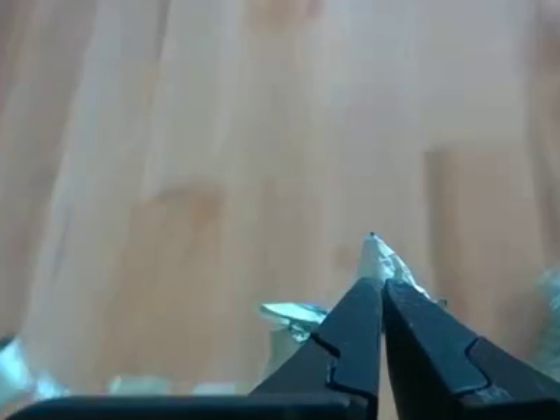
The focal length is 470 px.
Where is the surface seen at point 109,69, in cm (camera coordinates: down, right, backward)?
(-7.4, -8.8, -26.3)

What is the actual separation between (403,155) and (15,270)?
182 millimetres

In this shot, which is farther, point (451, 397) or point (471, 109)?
point (471, 109)

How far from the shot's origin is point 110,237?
0.722 ft

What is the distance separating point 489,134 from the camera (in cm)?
18.4

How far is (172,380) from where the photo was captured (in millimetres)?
185

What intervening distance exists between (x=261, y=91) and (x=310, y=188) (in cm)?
5.9

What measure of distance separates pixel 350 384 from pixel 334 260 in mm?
125

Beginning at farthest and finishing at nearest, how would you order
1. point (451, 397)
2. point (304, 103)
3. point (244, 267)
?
1. point (304, 103)
2. point (244, 267)
3. point (451, 397)

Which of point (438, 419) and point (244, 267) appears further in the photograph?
point (244, 267)

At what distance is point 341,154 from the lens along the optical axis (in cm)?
20.1

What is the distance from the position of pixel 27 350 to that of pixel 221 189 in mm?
105

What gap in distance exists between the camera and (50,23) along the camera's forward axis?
11.47 inches

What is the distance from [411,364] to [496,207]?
0.377ft

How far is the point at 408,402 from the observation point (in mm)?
81

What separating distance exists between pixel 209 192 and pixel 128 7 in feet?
0.442

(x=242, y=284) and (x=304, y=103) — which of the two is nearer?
(x=242, y=284)

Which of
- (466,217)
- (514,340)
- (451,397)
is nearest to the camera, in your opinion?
(451,397)

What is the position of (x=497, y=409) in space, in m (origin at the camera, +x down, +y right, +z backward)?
(0.023, 0.025, -0.050)

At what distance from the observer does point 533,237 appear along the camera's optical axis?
16.3 cm

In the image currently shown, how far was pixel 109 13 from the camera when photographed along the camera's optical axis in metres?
0.280

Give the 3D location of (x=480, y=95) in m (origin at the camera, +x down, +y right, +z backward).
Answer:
(-0.050, 0.086, -0.192)

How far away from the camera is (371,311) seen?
0.085 m
